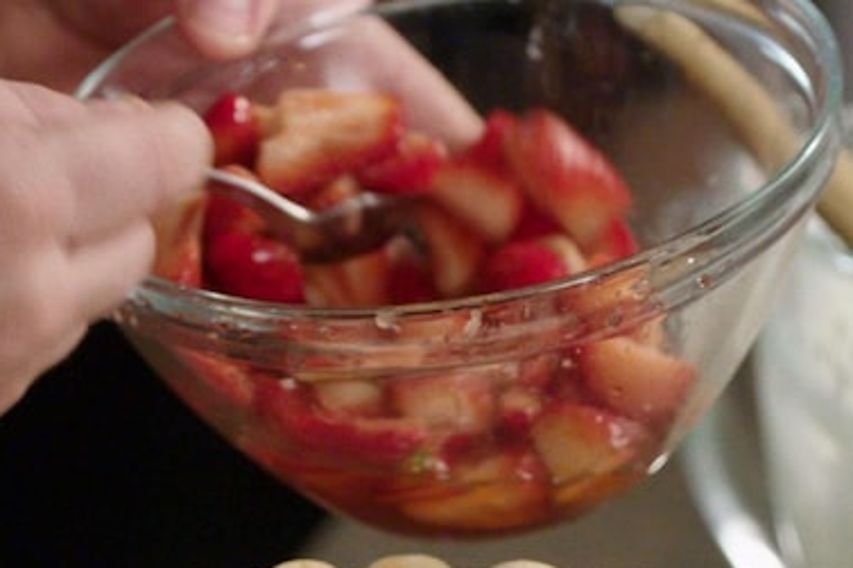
Taking 2.2 m as the threshold, is the spot at 602,446 beyond it from the camera? Answer yes or no.
No.
How far away from the viewer does the spot at 607,290 sit? Measure in metres. Use a full sentence.
Looking through the camera, the spot at 607,290 is about 0.886 m away.
Give me the range from the camera to the metal spoon at 317,225. Measure in metres. Use a full sentence.
Measured from the camera, the metal spoon at 317,225 is 0.991 m away.
Estimate the camera's range to the spot at 453,465. Measure in metres. Use a full sentence.
The spot at 453,465 lies at roughly 0.933 m from the camera.
How far back from the lens is the spot at 421,399? Measure in metres. Use a full sentence.
In this image, the depth of the spot at 421,399 is roughly 0.910 m.
